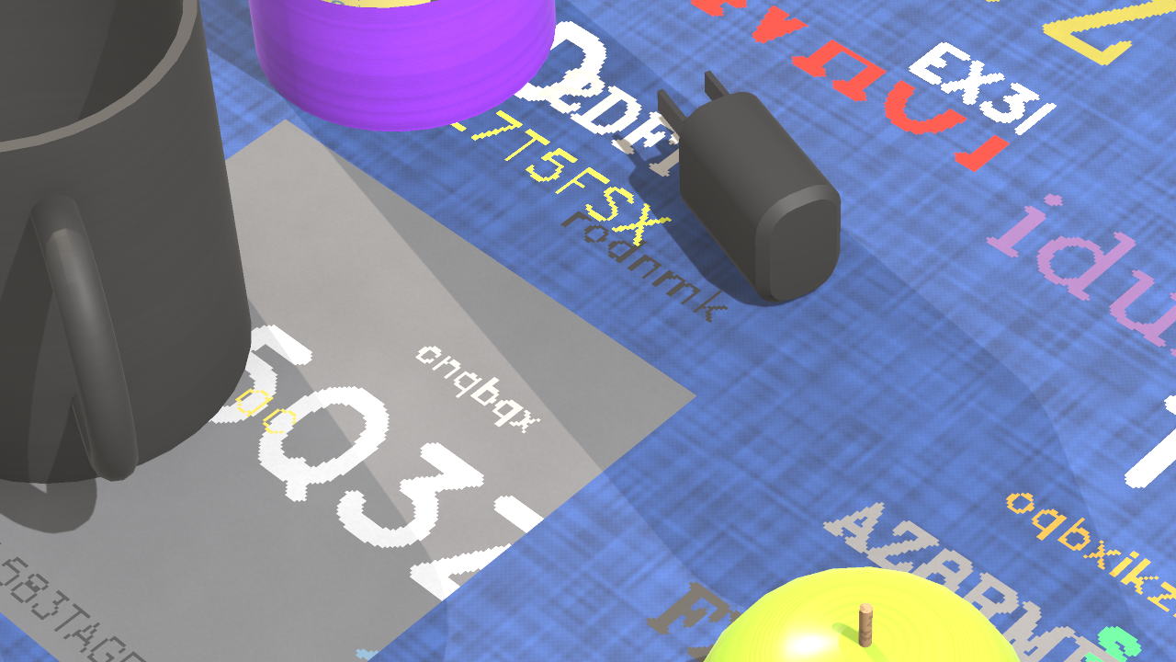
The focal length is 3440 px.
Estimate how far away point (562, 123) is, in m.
0.839
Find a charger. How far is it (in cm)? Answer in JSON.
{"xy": [756, 192], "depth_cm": 77.4}
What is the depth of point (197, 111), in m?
0.726
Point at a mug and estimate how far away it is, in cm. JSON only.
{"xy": [113, 234], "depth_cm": 71.9}
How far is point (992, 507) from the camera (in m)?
0.749
